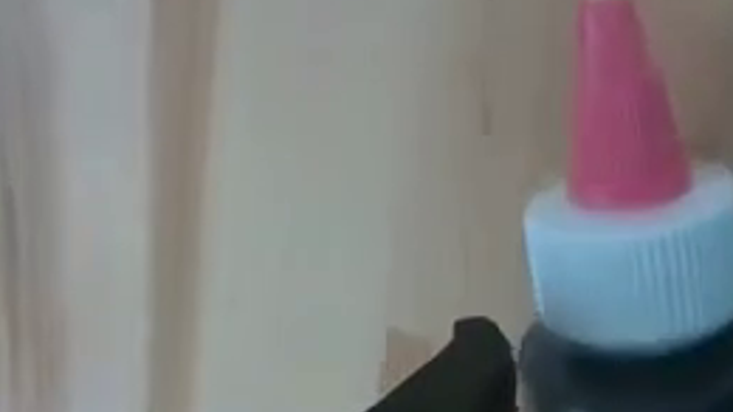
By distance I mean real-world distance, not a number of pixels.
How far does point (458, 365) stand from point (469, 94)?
0.166 feet

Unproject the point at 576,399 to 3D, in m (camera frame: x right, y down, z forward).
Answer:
(0.023, 0.021, 0.099)

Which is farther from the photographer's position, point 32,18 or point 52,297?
point 52,297

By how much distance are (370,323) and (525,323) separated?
0.026m

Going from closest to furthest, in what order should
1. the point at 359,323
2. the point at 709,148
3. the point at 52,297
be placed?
the point at 709,148 < the point at 359,323 < the point at 52,297

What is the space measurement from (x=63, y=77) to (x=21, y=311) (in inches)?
1.91

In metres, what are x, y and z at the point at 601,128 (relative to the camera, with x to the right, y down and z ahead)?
(0.027, -0.009, 0.101)

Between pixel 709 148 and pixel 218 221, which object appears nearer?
pixel 709 148

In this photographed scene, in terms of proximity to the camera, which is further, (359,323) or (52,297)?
(52,297)

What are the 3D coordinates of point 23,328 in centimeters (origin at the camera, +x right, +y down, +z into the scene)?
(-6.1, 2.2, 18.4)

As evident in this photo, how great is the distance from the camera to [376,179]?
0.143m

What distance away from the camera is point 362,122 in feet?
0.459

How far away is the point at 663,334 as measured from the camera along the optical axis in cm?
9.6

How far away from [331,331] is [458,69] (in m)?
0.052

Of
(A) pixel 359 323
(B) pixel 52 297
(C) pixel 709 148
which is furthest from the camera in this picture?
(B) pixel 52 297

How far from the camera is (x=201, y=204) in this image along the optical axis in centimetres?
15.7

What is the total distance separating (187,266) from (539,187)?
0.210 feet

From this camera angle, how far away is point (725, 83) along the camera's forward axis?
0.116 metres

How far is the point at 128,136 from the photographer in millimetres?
157

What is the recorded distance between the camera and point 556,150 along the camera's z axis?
12.9 cm

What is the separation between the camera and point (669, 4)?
0.115 meters

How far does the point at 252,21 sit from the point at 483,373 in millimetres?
73

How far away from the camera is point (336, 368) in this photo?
0.526 feet
